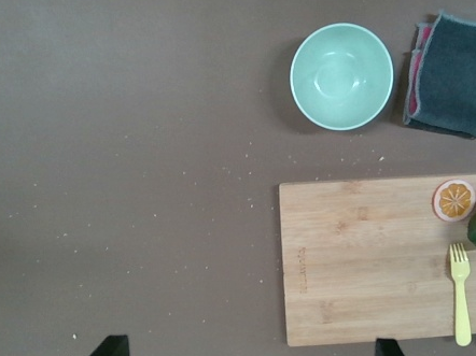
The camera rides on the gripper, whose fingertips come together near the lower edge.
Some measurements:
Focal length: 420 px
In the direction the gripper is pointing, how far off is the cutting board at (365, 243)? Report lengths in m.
Approximately 0.401 metres.
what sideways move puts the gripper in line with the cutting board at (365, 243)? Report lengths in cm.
Roughly 12.6 centimetres to the right.
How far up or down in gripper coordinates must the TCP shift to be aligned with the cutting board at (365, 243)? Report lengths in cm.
Move 5.1 centimetres down.
